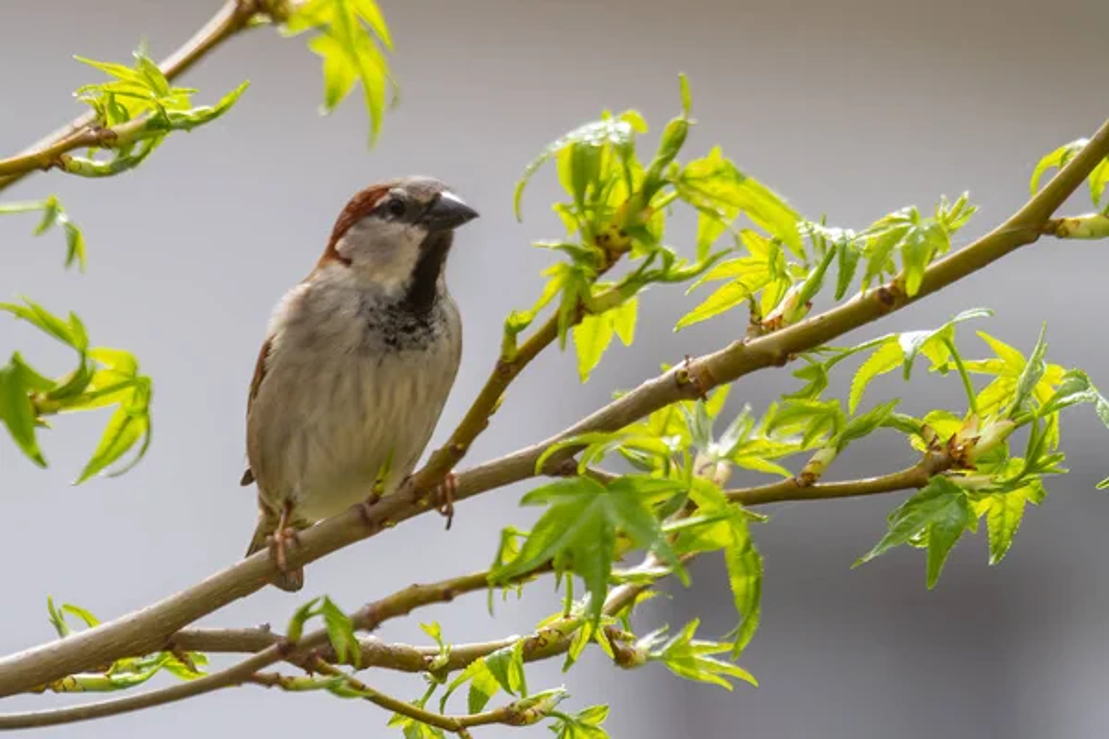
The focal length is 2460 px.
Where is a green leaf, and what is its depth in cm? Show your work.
Position in the image: (590, 531)
Edges: (494, 569), (679, 486)
Size in pixels = sqrt((679 - 494)^2 + (569 - 486)^2) = 203 px
True size ≈ 5.4 cm
Distance = focal length * true size / size in pixels = 2460 * 5.4 / 203 = 65.4 cm
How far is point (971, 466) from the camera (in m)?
0.71
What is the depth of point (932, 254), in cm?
68.9
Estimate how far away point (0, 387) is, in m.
0.65
